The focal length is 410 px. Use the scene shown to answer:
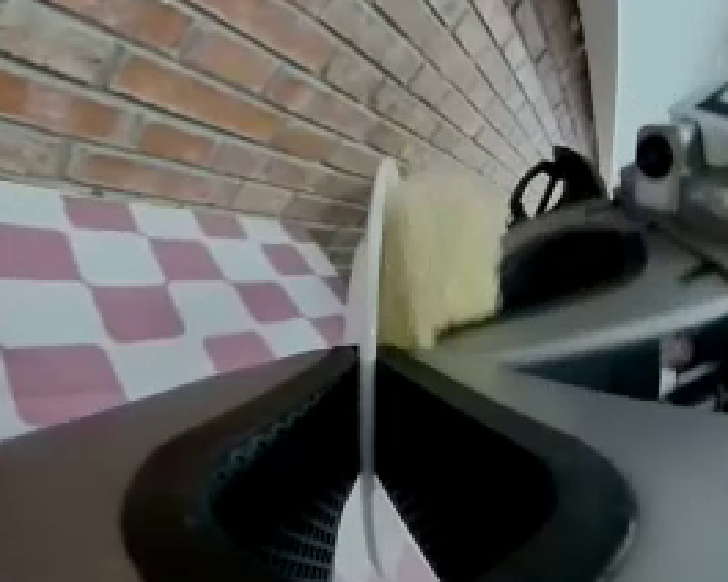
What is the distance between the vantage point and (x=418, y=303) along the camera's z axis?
4.72 inches

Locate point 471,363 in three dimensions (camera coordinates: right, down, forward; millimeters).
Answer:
(28, 20, 112)

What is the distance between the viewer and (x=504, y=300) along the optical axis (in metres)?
0.166

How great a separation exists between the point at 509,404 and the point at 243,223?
585 millimetres

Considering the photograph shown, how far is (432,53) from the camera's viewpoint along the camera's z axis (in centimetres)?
58.2

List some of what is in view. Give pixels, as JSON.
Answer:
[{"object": "plate", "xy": [372, 319]}]

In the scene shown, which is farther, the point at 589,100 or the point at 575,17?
the point at 589,100

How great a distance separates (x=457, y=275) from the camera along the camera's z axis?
0.416 feet

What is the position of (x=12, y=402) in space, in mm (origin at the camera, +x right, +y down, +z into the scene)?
(-239, 96, 252)

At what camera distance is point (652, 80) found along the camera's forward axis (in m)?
1.194

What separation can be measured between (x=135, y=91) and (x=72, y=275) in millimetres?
191

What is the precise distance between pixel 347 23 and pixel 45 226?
1.359 ft

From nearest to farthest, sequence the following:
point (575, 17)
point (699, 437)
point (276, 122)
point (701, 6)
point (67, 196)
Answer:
point (699, 437) → point (67, 196) → point (276, 122) → point (575, 17) → point (701, 6)

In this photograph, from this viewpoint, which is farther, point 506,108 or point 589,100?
point 589,100

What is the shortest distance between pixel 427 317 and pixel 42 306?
1.115 feet

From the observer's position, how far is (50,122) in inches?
12.71

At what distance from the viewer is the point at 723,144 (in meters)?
0.114

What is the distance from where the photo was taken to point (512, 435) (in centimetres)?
7.2
